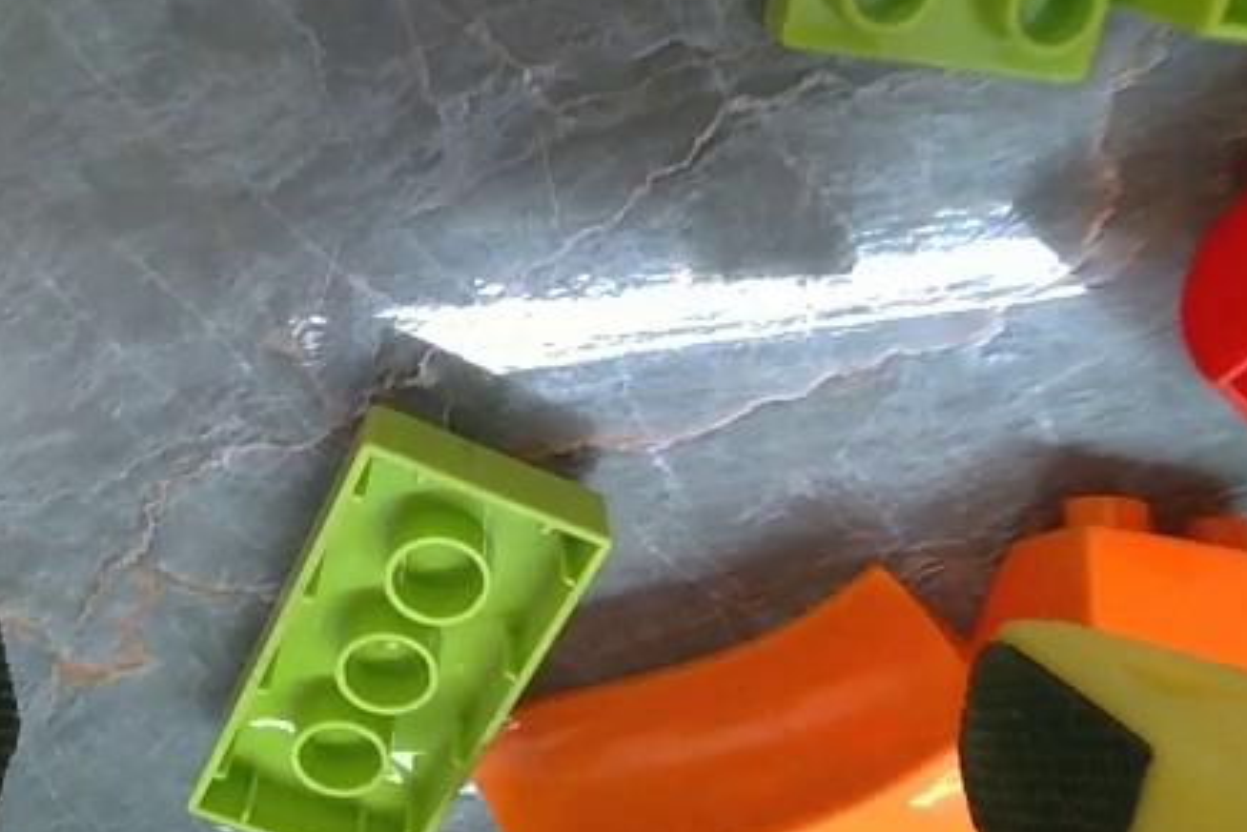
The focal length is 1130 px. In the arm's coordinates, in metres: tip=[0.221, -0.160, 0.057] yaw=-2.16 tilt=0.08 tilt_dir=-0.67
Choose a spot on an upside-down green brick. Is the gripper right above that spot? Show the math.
Upside-down green brick: at (401, 639)
Where the gripper would land: (486, 416)
Offset right in the picture ≈ -0.011 m
Offset up in the picture ≈ -0.027 m
Picture right, in the arm's axes = (cos(yaw), sin(yaw)) = (cos(-2.16), sin(-2.16)) = (-0.556, -0.831)
Picture up, in the arm's axes = (-sin(yaw), cos(yaw)) = (0.831, -0.556)
Move = offset right × picture right + offset up × picture up = -0.011 × (-0.556, -0.831) + (-0.027) × (0.831, -0.556) = (-0.016, 0.024) m
Target = tip + move = (0.221, -0.160) + (-0.016, 0.024) = (0.205, -0.136) m
Distance to move = √((-0.016)² + 0.024²) = 0.029 m
Lined up (within 0.02 m)? 0.029 ≥ 0.02, so no
